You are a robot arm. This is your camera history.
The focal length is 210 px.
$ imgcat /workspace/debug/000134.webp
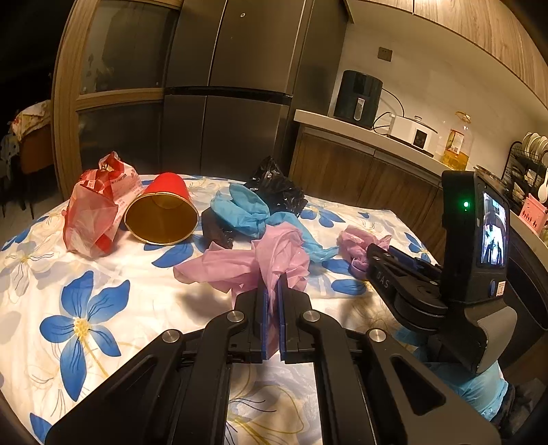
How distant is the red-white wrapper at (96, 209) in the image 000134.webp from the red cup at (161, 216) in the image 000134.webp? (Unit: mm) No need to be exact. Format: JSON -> {"value_mm": 87}
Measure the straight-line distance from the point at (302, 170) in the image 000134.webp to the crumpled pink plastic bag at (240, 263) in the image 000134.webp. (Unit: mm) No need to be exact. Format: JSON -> {"value_mm": 791}
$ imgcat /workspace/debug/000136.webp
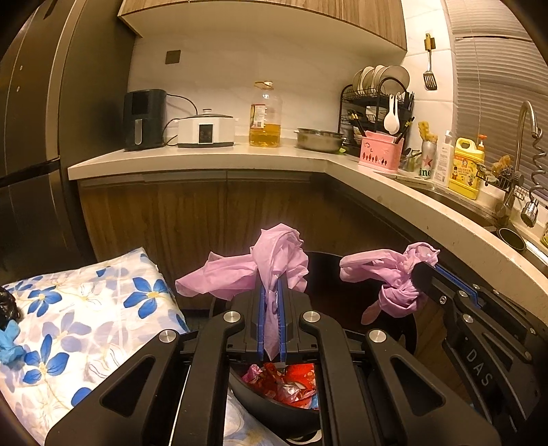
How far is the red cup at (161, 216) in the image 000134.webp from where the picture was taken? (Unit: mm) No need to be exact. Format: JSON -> {"value_mm": 223}
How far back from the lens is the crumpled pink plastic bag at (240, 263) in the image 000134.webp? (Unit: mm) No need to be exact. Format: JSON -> {"value_mm": 128}
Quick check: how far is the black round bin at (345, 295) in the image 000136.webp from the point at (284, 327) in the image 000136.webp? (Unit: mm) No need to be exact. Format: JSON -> {"value_mm": 254}
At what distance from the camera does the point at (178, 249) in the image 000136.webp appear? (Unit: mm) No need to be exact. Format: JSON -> {"value_mm": 744}
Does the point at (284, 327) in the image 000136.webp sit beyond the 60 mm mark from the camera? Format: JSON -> {"value": true}
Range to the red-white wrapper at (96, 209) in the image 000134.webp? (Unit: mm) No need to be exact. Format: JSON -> {"value_mm": 142}
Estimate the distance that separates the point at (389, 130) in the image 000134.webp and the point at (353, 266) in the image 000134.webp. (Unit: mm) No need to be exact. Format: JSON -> {"value_mm": 980}
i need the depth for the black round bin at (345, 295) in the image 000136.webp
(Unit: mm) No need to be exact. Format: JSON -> {"value_mm": 297}
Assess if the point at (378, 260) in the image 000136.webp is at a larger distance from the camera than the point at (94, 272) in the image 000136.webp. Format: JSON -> {"value": false}
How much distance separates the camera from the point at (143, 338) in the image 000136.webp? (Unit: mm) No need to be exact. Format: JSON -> {"value_mm": 211}
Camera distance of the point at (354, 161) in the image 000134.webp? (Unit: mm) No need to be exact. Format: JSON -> {"value_mm": 748}
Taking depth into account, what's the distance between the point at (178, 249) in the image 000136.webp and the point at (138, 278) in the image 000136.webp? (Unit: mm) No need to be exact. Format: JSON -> {"value_mm": 437}
